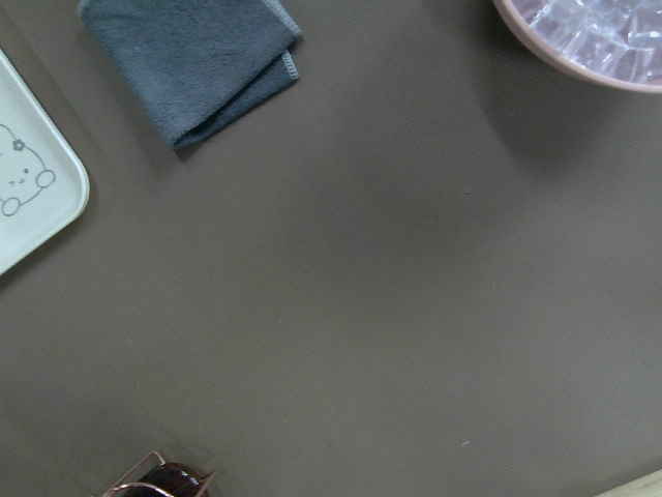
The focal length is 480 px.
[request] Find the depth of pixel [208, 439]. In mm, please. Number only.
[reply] 421
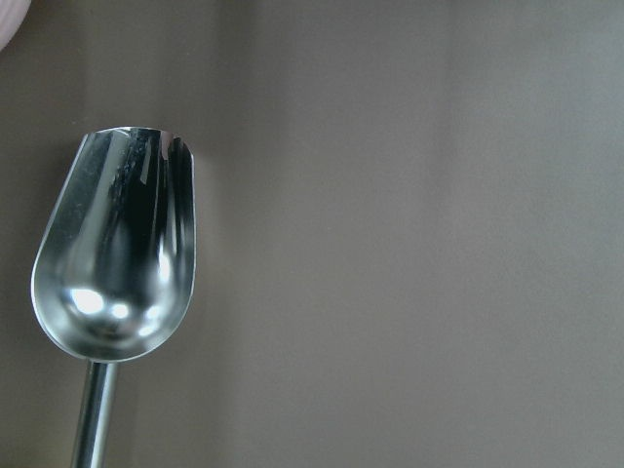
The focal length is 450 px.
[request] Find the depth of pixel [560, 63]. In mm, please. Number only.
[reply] 303
